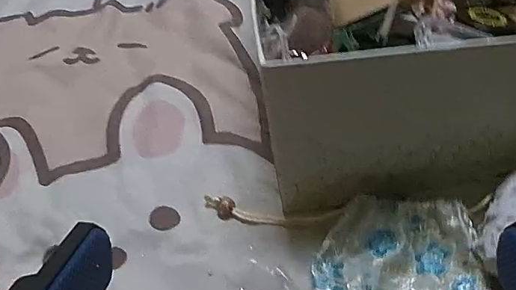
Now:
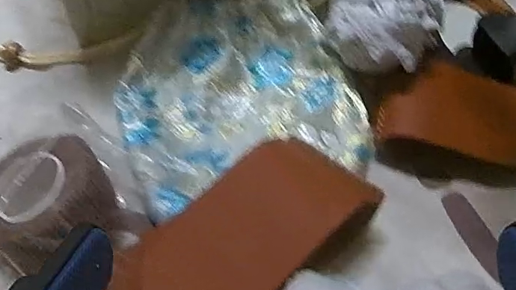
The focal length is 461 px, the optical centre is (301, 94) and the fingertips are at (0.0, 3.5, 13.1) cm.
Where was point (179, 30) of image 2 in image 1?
[368, 221]
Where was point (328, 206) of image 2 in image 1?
out of view
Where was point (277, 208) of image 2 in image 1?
out of view
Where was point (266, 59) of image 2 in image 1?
[430, 252]
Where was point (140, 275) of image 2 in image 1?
out of view
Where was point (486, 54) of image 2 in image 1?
out of view
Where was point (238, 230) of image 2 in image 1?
out of view
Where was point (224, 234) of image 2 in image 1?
out of view
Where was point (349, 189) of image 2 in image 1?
out of view
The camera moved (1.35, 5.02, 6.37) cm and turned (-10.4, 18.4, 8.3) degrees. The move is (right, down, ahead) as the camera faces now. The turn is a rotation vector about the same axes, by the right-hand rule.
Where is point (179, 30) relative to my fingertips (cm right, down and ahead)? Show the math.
In image 1: (368, 221)
Lens distortion: small
Corrected for the turn = (368, 221) rotated by (10.4, -18.4, -8.3) degrees = (230, 134)
Disparity in y = 134 - 30 = 104 px
Pixels from centre = 134 - 94 = 40 px
Depth = (focal length × move down - pixels from centre × move ahead) / disparity = (461 × 5.02 - 40 × 6.37) / 104 = (2314.22 - 254.8) / 104 = 2059.42 / 104 = 19.8 cm
Right of the camera ≈ -5.4 cm
Down from the camera ≈ -2.9 cm
From the fingertips = (right, down, depth) - fingertips = (-5.4, -2.9, 19.8) - (0.0, 3.5, 13.1) = (-5.4, -6.4, 6.7) cm
Would the fingertips close on that exact spot? no
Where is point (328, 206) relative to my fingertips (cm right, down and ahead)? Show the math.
In image 1: out of view, so can't triangulate
Depth by eye ≈ 12.9 cm
Right of the camera = (x - centre x) × depth / focal length = (328 - 301) × 12.9 / 461 = 0.8 cm
Down from the camera = (y - centre y) × depth / focal length = (206 - 94) × 12.9 / 461 = 3.1 cm
From the fingertips = (right, down, depth) - fingertips = (0.8, 3.1, 12.9) - (0.0, 3.5, 13.1) = (0.8, -0.4, -0.2) cm
Would the fingertips close on that exact spot? yes
